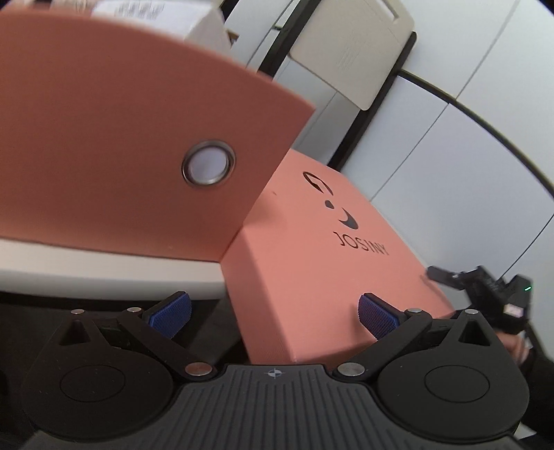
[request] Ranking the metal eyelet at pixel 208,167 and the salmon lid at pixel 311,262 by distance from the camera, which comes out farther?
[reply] the salmon lid
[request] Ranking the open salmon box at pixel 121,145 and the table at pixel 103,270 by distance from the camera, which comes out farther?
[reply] the table
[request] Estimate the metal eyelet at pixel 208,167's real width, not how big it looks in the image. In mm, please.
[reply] about 25 mm
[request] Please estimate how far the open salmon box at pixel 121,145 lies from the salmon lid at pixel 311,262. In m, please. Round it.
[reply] about 0.13 m
